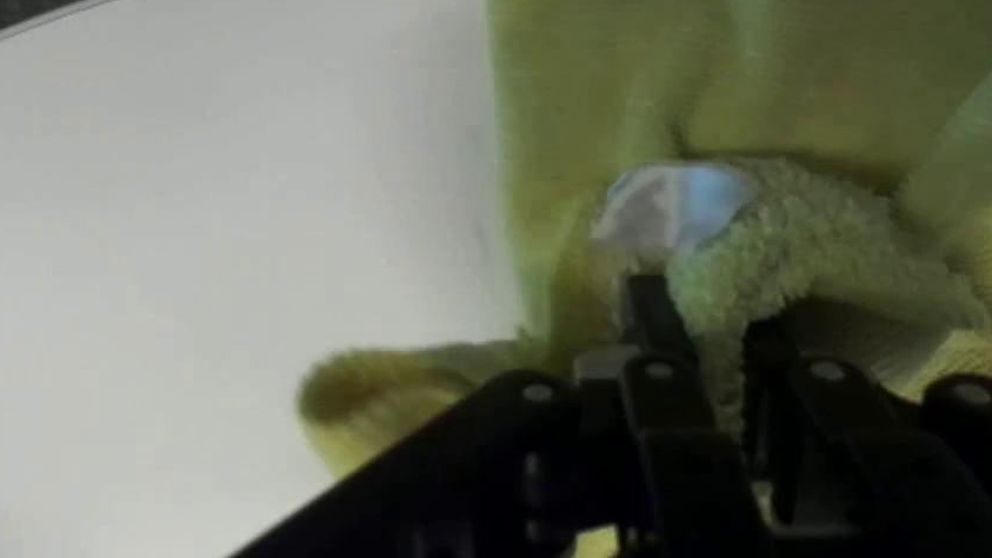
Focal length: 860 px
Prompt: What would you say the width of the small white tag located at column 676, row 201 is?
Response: The small white tag located at column 676, row 201 measures 1.6 centimetres across.

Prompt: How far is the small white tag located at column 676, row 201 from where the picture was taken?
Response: The depth at the small white tag located at column 676, row 201 is 15.2 centimetres.

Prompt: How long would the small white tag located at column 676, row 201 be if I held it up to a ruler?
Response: Based on the photo, the length of the small white tag located at column 676, row 201 is estimated at 2.4 centimetres.

